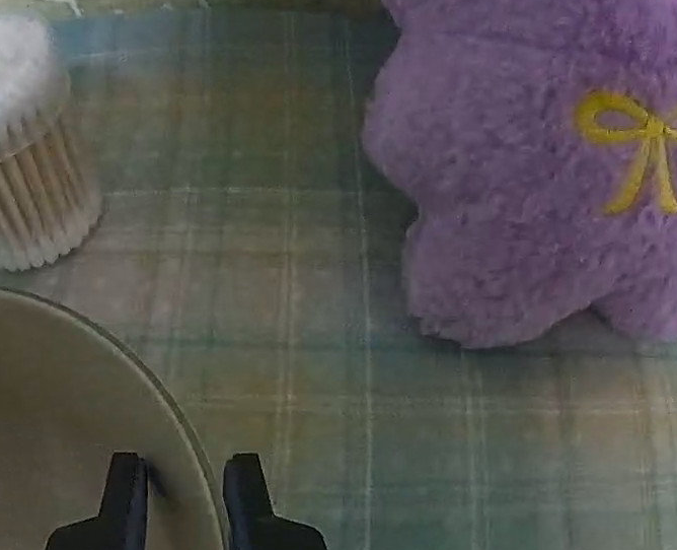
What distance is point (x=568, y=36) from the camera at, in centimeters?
approx. 13.9 centimeters

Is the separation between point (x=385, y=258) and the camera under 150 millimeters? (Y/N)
N

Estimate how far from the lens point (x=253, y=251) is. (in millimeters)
approx. 206 millimeters

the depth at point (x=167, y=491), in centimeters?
approx. 10.5 centimeters

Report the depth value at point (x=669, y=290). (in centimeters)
approx. 17.4 centimeters

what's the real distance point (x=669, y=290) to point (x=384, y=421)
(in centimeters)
approx. 9.8 centimeters

